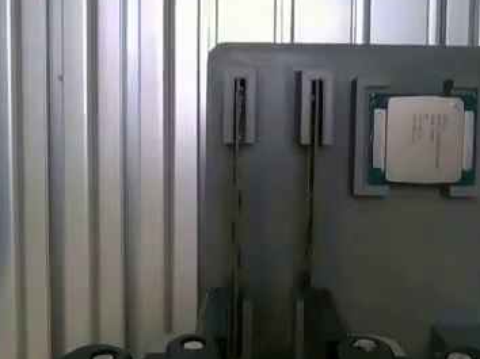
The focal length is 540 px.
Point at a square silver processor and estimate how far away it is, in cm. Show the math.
Pixel: (422, 134)
Opposite edges: (373, 140), (472, 140)
Size in pixels = 472 - 373 = 99 px
Actual size: about 4.9 cm
Distance = focal length * actual size / size in pixels = 540 * 4.9 / 99 = 26.7 cm
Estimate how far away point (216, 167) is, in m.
0.274
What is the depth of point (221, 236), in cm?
27.6
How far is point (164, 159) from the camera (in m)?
0.280
